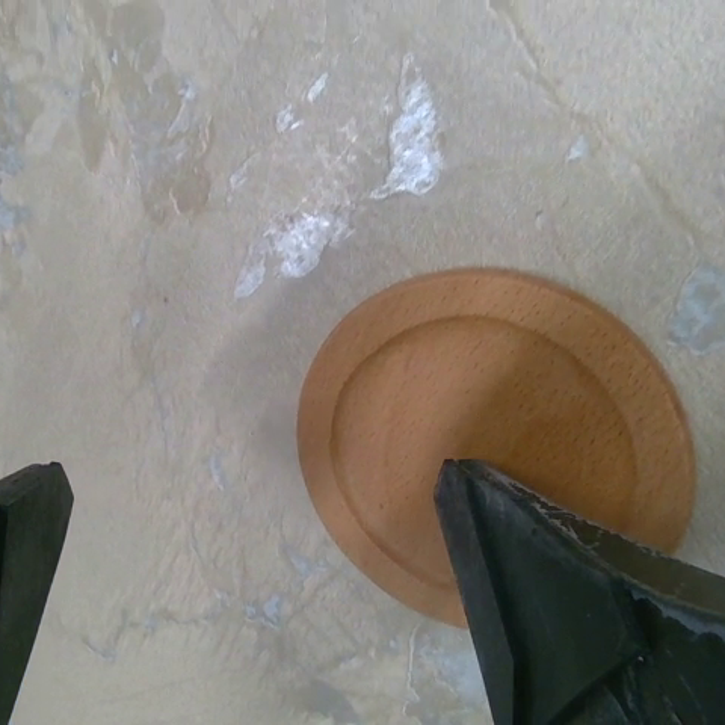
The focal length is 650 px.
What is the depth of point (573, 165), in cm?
13.0
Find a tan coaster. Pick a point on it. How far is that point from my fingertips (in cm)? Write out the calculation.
Where the fingertips would meet: pixel (256, 479), depth ≈ 14.8 cm
Tan coaster: pixel (479, 366), depth ≈ 14.7 cm
Ahead = object depth - fingertip depth = 14.7 - 14.8 = -0.1 cm
Right of the fingertips ≈ 5.0 cm
Down from the fingertips ≈ -2.6 cm
Distance = √(ahead² + right² + down²) = √((-0.1)² + 5.0² + (-2.6)²) = 5.6 cm
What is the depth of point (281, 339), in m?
0.174
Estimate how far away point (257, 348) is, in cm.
17.9
